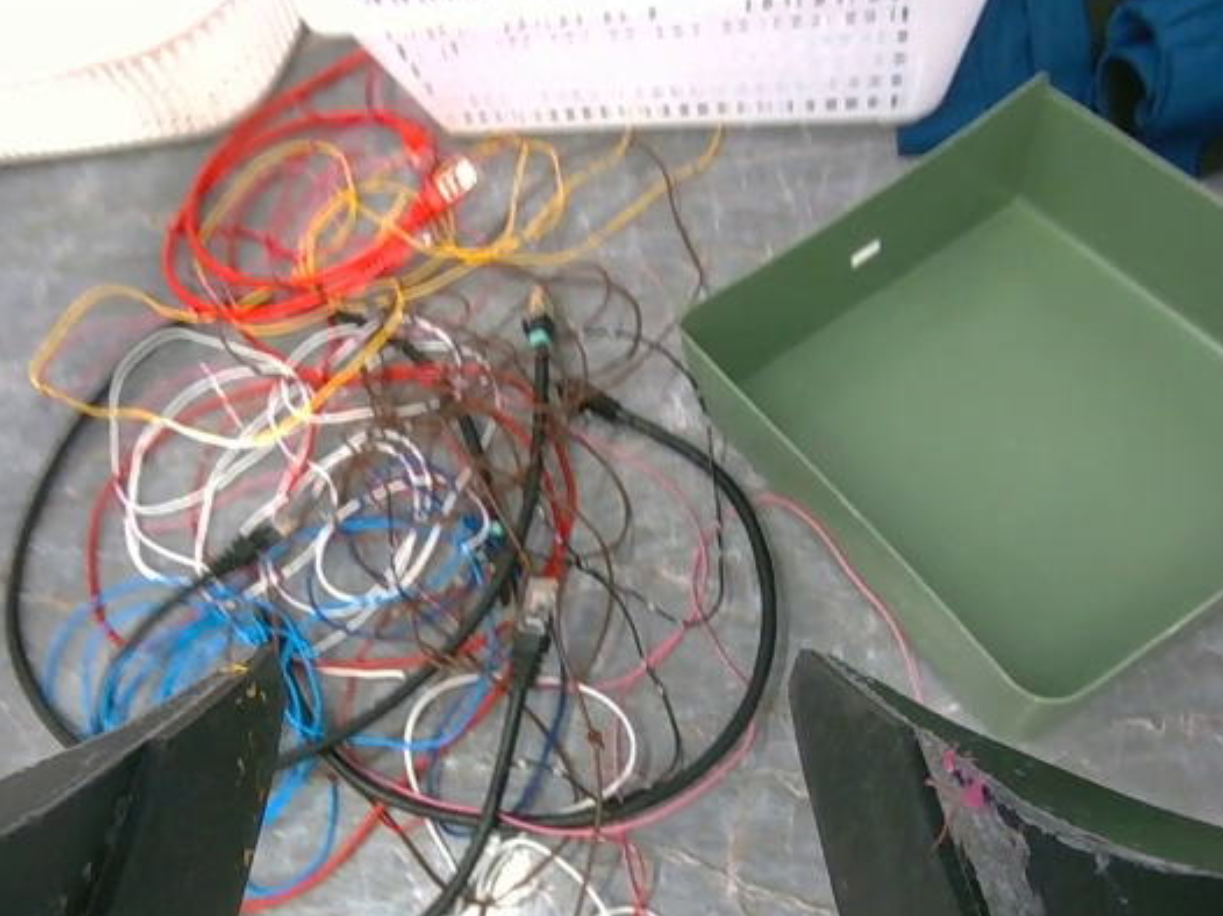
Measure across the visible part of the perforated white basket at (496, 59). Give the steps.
True size ≈ 28.5 cm
Edge pixels: (377, 60), (959, 60)
Apparent size = 959 - 377 = 582 px
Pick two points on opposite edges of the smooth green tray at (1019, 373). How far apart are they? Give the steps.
True size ≈ 20.0 cm
Edge pixels: (897, 181), (1198, 612)
Apparent size = sqrt((1198 - 897)^2 + (612 - 181)^2) = 526 px
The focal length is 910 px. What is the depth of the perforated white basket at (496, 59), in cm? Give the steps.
Distance from the camera = focal length * true size / apparent size = 910 * 28.5 / 582 = 44.6 cm
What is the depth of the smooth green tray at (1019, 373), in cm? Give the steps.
Distance from the camera = focal length * true size / apparent size = 910 * 20.0 / 526 = 34.6 cm
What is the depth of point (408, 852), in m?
0.364
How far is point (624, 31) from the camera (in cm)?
41.1
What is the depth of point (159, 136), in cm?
60.2
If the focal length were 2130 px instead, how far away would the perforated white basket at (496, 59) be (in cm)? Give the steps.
Distance from the camera = focal length * true size / apparent size = 2130 * 28.5 / 582 = 104.3 cm
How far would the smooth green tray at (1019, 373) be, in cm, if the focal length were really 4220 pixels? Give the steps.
Distance from the camera = focal length * true size / apparent size = 4220 * 20.0 / 526 = 160.5 cm
